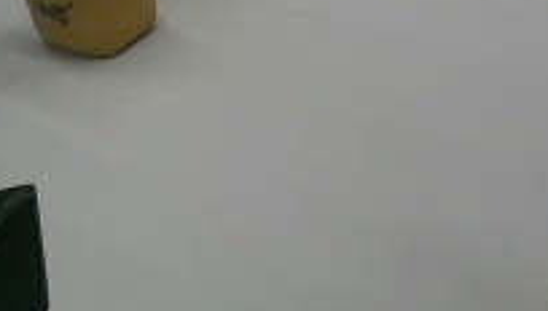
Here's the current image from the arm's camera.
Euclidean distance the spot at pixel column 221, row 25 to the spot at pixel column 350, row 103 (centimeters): 12.5
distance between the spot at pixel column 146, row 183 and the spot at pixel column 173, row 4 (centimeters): 19.2
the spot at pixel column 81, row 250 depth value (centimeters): 25.0
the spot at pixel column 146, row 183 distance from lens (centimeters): 28.1
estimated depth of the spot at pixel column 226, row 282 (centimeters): 23.3
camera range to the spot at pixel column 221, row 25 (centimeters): 39.7
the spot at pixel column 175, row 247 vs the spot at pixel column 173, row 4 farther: spot at pixel column 173, row 4
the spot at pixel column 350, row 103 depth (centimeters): 31.9
